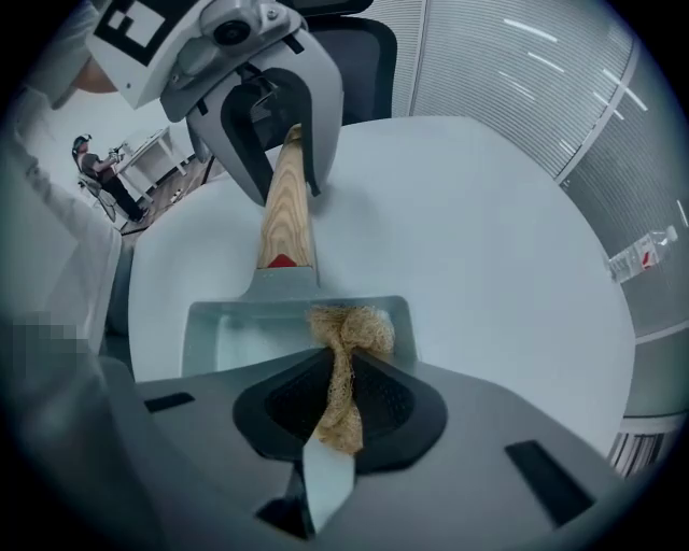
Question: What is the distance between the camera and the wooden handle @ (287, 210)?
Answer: 4.1 in.

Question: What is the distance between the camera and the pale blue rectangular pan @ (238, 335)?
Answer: 4.5 in.

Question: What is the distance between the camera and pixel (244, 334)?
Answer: 4.6 in.

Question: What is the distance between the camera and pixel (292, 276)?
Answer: 3.8 in.

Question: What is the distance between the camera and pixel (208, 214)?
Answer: 6.9 in.

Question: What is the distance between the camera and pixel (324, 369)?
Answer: 3.8 in.

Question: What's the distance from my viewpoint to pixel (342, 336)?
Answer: 4.2 in.

